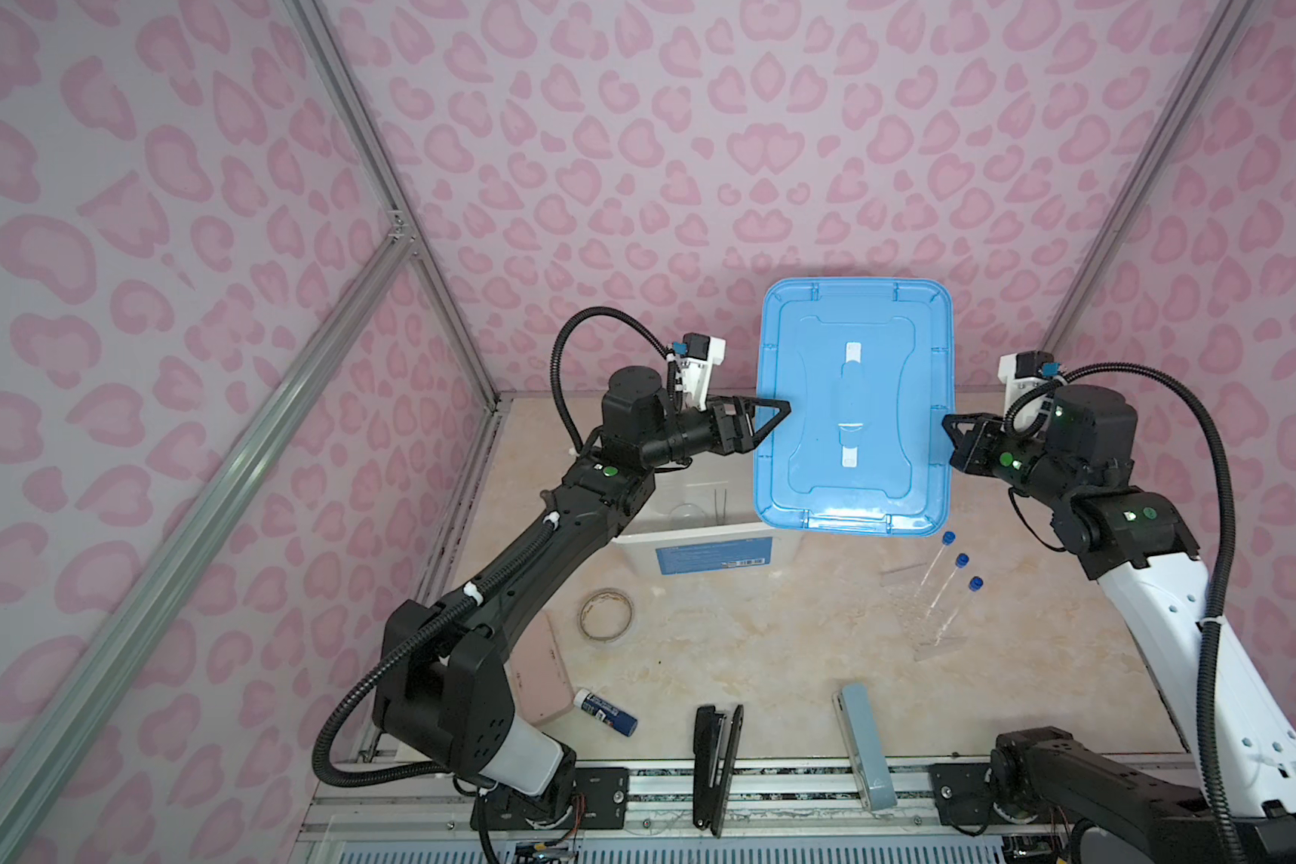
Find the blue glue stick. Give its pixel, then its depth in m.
(584, 699), 0.811 m
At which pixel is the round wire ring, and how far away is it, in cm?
(606, 614), 92.1 cm
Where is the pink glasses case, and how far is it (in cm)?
(538, 668), 83.5 cm
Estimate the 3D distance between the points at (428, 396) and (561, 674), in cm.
57.3
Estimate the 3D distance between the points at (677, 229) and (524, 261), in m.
0.288
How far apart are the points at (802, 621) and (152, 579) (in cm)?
77.8
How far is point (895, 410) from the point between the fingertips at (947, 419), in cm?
6.6
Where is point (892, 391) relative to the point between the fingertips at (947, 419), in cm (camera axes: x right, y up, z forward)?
-6.5, 3.8, 1.5
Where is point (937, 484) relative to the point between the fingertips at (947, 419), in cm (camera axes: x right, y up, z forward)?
-1.2, -8.2, 0.1
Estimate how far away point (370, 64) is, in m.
0.785
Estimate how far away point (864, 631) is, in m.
0.899
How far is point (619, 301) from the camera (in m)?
1.092
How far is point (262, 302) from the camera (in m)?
0.684
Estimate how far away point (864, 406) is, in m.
0.730
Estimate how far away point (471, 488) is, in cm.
111.1
